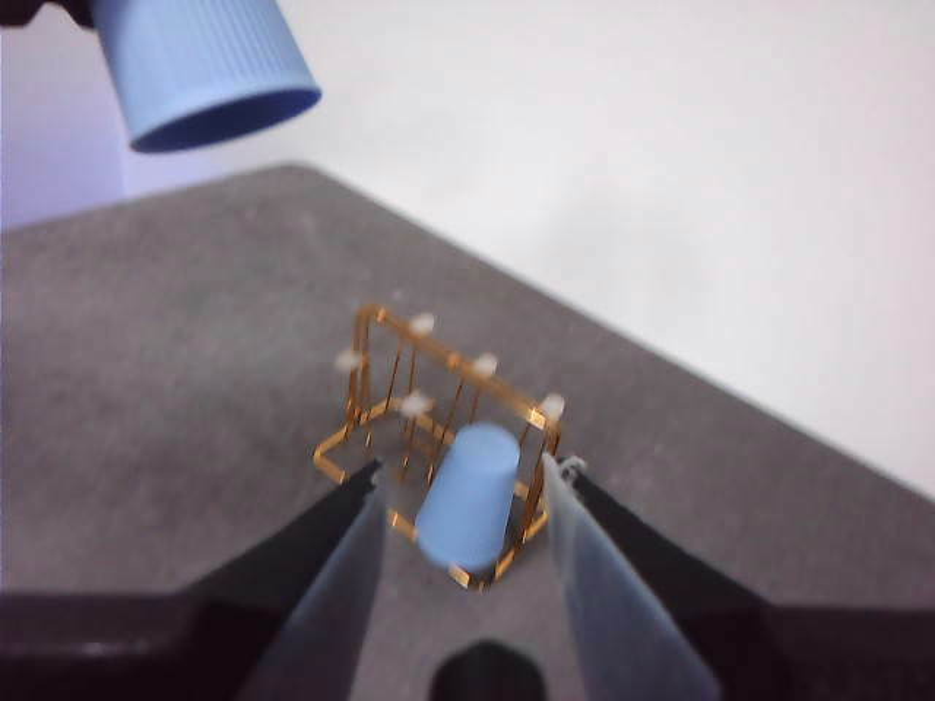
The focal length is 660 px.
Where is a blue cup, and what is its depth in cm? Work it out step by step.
Pixel: (206, 72)
Endpoints: (114, 83), (289, 30)
Size in pixels = √((289 - 114)² + (83 - 30)²) = 183 px
Actual size ≈ 7.0 cm
Distance from the camera = focal length · actual size / size in pixels = 660 · 7.0 / 183 = 25.2 cm
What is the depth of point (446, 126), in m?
1.004
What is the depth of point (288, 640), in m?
0.076
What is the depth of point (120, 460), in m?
0.628
